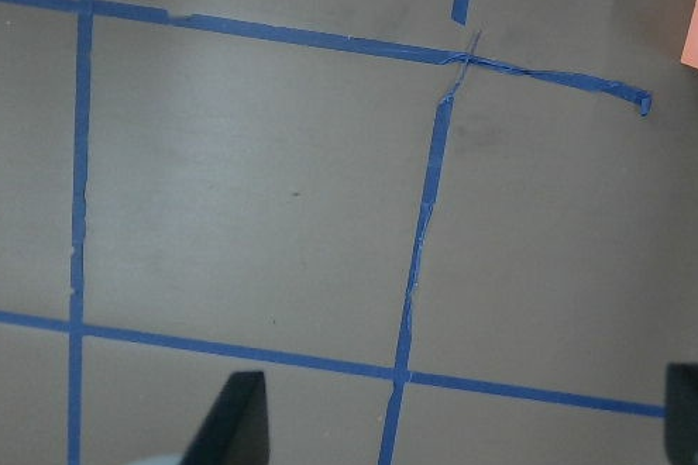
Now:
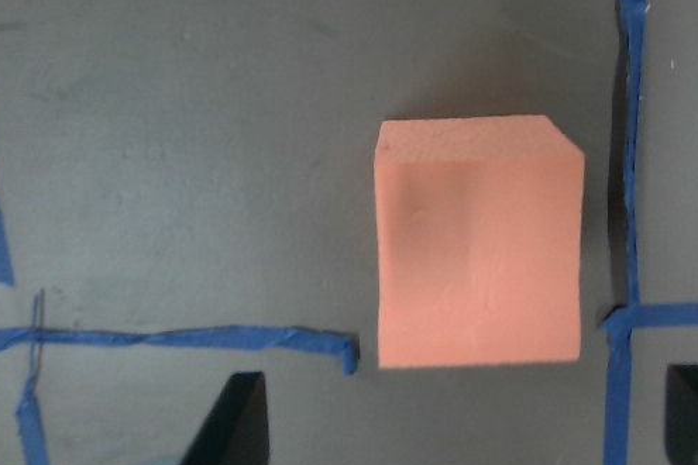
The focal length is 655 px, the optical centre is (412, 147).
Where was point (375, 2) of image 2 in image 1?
out of view
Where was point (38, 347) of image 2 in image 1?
[465, 66]
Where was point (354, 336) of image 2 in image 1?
[651, 92]
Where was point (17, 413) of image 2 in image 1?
[439, 105]
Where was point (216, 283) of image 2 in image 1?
[581, 46]
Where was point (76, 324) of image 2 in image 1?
[492, 56]
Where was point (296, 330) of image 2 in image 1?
[618, 83]
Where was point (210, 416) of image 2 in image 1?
on the gripper
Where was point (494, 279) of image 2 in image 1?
out of view
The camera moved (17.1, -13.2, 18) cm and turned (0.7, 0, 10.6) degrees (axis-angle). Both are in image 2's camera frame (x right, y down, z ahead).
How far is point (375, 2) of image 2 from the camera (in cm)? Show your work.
Same point in image 1: out of view, so can't triangulate
Depth by eye: about 22.5 cm
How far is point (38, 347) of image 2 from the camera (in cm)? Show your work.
Same point in image 1: (465, 66)
Lens distortion: small
With the camera's turn undone = (465, 66) rotated by (-0.7, 0, -10.6) degrees = (450, 66)
Shift in x = 450 - 38 = 412 px
Pixels from centre = 450 - 412 = 38 px
Depth = (focal length * move right - pixels from centre * move ahead) / shift = (655 * 17.1 - 38 * 18) / 412 = (11200.5 - 684) / 412 = 10516.5 / 412 = 25.5 cm
